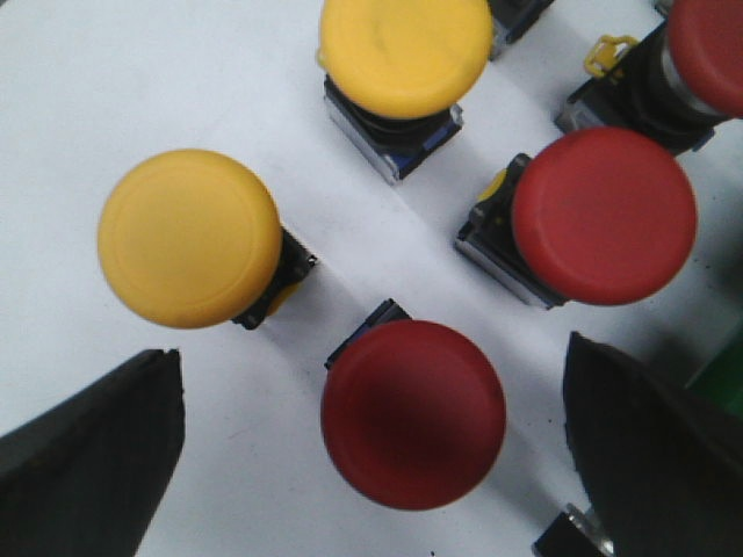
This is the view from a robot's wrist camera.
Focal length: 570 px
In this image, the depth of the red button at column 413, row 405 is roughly 0.12 m.
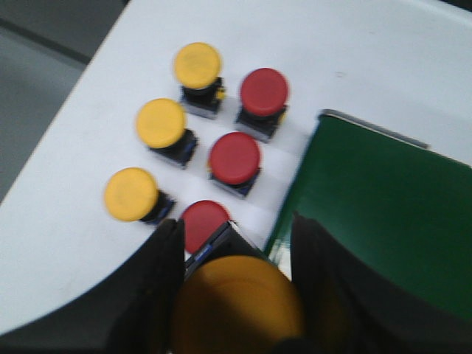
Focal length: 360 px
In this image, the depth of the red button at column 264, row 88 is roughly 0.27 m.
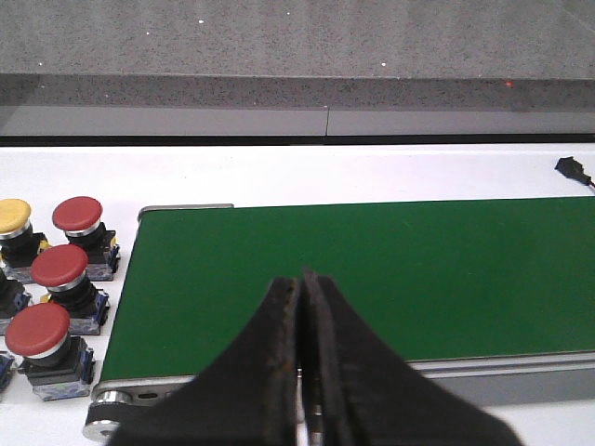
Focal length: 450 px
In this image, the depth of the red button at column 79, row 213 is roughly 0.37 m.
